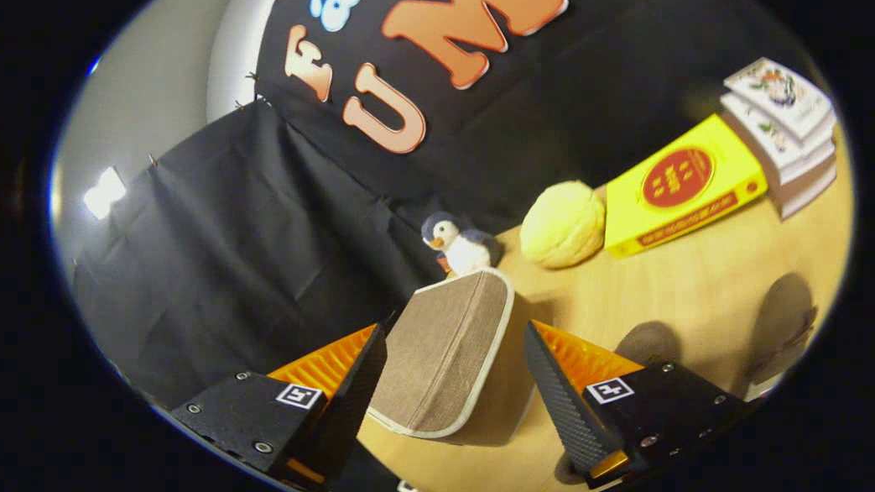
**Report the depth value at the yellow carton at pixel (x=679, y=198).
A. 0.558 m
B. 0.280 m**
B.

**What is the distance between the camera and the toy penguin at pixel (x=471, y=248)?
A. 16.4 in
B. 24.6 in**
B.

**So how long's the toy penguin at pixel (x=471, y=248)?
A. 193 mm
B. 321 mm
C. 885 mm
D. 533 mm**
A.

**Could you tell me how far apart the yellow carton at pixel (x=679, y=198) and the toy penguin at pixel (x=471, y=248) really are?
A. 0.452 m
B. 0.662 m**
A.

